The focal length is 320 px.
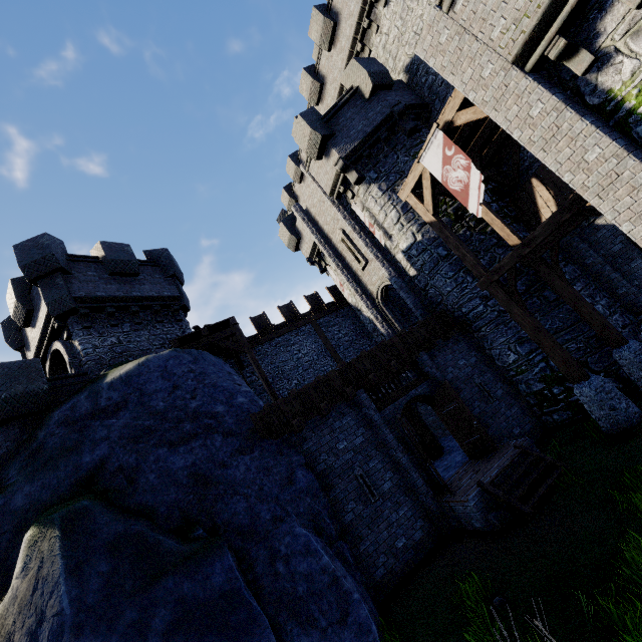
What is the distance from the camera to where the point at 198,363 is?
1112 centimetres

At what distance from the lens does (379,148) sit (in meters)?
15.1

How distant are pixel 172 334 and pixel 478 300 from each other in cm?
1396

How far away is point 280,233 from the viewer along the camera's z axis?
2219 cm

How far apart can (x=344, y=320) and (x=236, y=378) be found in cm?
1049

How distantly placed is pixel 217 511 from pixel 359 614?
365 centimetres

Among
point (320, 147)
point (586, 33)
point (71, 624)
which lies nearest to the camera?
point (71, 624)

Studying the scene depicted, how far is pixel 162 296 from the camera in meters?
16.1

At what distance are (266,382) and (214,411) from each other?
439 centimetres

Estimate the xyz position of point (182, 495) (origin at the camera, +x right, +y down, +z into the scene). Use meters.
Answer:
(-3.29, 4.12, 7.60)

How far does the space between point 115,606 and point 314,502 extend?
4.52 metres

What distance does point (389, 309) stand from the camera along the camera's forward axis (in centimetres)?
1761

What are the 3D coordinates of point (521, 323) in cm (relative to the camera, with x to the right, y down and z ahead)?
(617, 8, 990)

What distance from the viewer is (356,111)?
15.2 m

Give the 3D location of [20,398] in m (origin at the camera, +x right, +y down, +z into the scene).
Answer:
(-9.20, 2.38, 9.83)

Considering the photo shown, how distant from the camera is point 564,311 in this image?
1164 cm

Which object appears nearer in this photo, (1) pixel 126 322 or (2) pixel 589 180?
(2) pixel 589 180

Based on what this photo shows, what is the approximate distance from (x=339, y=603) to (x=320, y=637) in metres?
0.69

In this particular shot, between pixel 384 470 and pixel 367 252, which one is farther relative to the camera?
pixel 367 252

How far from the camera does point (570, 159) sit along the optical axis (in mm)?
6625

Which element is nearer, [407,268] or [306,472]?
[306,472]

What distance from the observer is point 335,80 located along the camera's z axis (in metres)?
19.1

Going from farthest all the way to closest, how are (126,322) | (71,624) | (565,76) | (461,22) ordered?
(126,322), (461,22), (565,76), (71,624)
